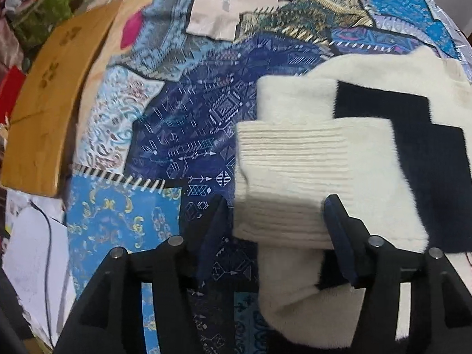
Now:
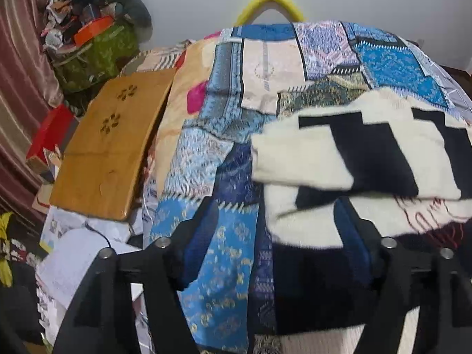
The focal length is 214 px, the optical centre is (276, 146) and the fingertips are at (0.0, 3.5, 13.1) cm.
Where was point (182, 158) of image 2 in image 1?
[93, 112]
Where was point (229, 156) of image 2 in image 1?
[152, 103]
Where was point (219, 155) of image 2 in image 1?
[139, 102]
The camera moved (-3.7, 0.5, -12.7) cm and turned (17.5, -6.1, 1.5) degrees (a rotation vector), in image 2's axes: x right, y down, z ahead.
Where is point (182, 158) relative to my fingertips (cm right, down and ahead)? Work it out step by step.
In image 1: (93, 112)
Lens distortion: too large to triangulate
Estimated depth ~ 32.4 cm
Right of the camera ~ -15.3 cm
Down from the camera ~ 1.9 cm
From the fingertips = (right, down, depth) - fingertips = (-15.3, 1.9, 32.4) - (0.0, 3.5, 13.1) = (-15.3, -1.6, 19.3) cm
Between the fingers? no
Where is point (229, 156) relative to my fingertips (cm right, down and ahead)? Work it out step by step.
In image 1: (152, 103)
Lens distortion: too large to triangulate
Estimated depth ~ 34.4 cm
Right of the camera ~ -7.8 cm
Down from the camera ~ 1.7 cm
From the fingertips = (right, down, depth) - fingertips = (-7.8, 1.7, 34.4) - (0.0, 3.5, 13.1) = (-7.8, -1.8, 21.3) cm
Between the fingers? no
